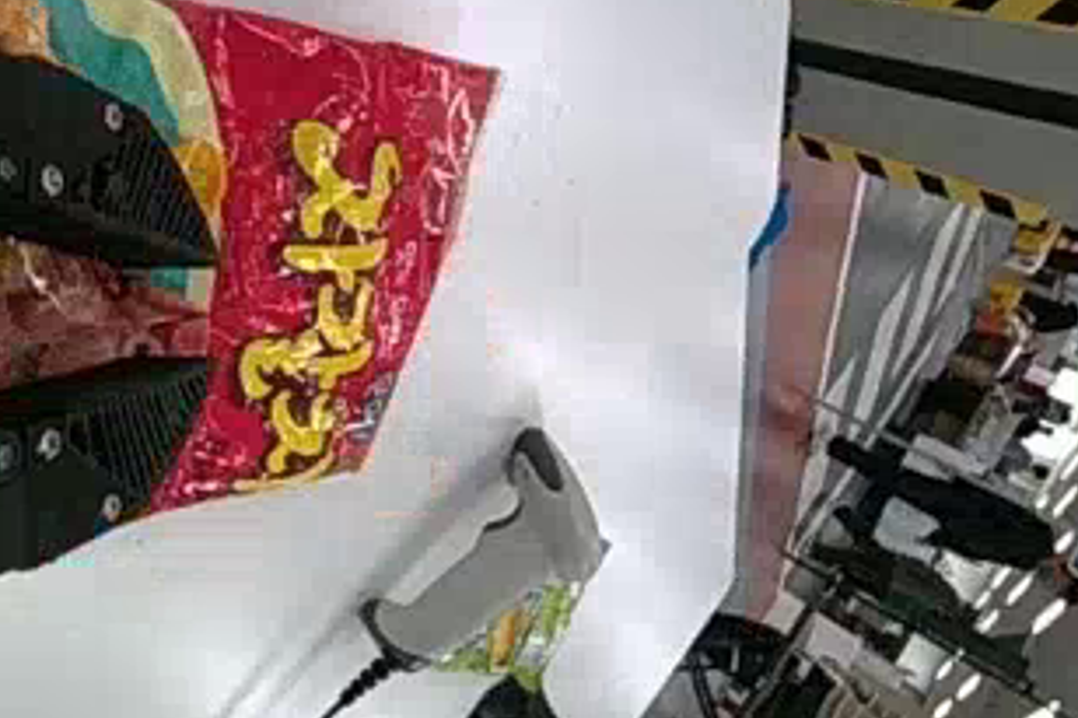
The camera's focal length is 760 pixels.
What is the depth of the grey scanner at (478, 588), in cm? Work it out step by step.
Real size: about 14.4 cm
Edge pixels: (407, 667), (575, 483)
Apparent size = sqrt((575 - 407)^2 + (667 - 483)^2) = 249 px
Distance = focal length * real size / apparent size = 760 * 14.4 / 249 = 44.0 cm
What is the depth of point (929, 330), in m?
7.839
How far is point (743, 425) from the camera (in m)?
4.034
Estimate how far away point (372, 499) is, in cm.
40.8
